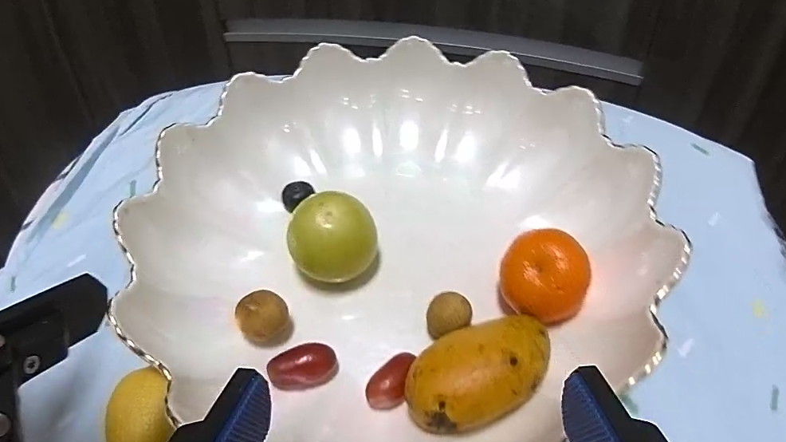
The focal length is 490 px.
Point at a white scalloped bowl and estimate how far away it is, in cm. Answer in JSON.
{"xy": [409, 107], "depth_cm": 32.2}
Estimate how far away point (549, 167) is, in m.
0.295
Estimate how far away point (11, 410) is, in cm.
7.1
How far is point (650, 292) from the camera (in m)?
0.207
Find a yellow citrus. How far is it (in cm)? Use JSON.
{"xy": [135, 416], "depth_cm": 16.8}
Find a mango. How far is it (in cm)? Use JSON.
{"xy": [477, 373], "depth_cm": 19.1}
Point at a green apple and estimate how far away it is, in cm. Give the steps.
Pixel: (332, 235)
Opposite edges: (332, 191), (332, 282)
Apparent size = 282 - 191 = 91 px
Physical size ≈ 4.7 cm
Depth = focal length * physical size / apparent size = 490 * 4.7 / 91 = 25.3 cm
